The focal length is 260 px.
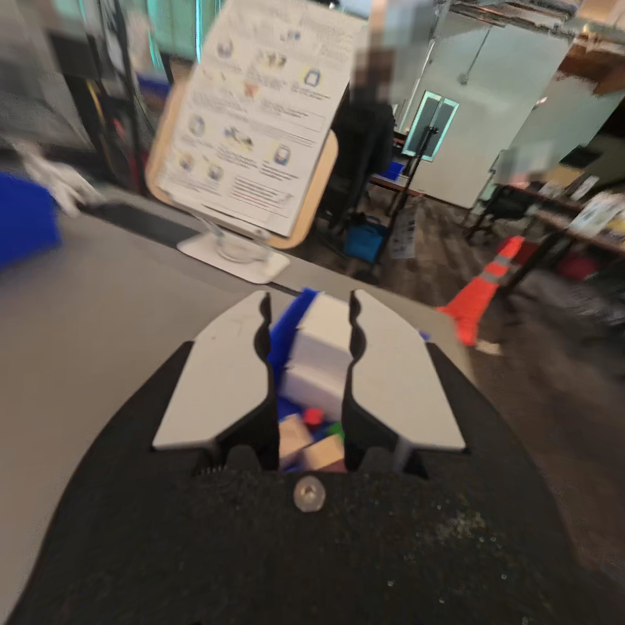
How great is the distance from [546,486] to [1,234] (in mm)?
654

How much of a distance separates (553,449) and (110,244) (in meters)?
1.935

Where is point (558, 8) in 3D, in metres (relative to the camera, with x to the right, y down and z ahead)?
(3.175, -3.922, 3.381)

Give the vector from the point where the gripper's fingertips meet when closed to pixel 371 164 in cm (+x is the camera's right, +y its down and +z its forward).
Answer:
(38.7, -96.6, 158.2)

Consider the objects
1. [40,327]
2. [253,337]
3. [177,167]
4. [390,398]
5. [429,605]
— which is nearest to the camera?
[429,605]

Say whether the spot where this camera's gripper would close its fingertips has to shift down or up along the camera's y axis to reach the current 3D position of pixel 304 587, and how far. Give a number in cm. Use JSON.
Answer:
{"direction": "down", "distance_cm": 5.1}

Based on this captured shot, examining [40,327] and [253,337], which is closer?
[253,337]

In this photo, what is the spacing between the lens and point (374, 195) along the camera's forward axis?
454.6cm

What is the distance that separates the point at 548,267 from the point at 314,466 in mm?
4976

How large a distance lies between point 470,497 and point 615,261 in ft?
18.064

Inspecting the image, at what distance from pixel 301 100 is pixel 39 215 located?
0.498 m

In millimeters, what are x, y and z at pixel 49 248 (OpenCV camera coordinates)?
(-500, -122, 499)

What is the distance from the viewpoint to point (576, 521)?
1.023 m

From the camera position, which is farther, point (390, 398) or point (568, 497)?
point (568, 497)

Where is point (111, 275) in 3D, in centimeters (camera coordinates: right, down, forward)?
(-37.3, -6.9, 48.7)

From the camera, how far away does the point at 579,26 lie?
345.1 centimetres

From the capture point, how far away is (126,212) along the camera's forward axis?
68.0 centimetres

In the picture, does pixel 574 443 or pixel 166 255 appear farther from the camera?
pixel 574 443

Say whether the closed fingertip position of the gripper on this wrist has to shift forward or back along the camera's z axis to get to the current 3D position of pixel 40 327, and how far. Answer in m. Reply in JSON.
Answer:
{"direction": "forward", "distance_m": 0.226}

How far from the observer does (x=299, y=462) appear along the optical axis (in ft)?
1.022

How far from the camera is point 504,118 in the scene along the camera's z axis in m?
4.631

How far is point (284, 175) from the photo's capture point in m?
0.485

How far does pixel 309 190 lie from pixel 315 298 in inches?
8.16

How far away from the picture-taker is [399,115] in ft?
15.397

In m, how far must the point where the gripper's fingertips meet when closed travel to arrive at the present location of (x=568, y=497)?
1.632

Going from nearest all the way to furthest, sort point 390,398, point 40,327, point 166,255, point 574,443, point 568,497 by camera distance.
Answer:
point 390,398, point 40,327, point 166,255, point 568,497, point 574,443

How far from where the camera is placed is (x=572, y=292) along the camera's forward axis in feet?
10.587
